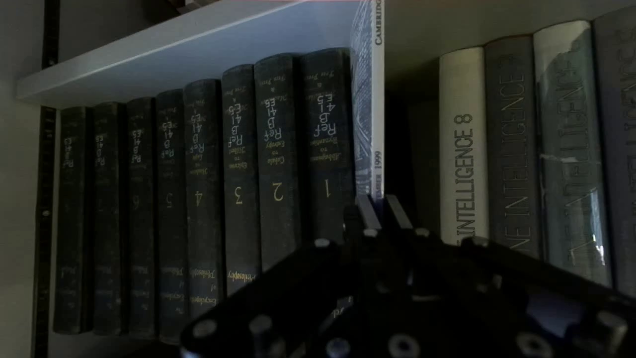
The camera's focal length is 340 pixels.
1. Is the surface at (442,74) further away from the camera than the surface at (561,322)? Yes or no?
Yes.
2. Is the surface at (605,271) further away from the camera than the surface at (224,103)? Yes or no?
No.
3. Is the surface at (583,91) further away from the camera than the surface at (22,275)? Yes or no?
No.
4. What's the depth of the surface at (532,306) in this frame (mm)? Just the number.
103
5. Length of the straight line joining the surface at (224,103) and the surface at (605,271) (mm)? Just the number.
359
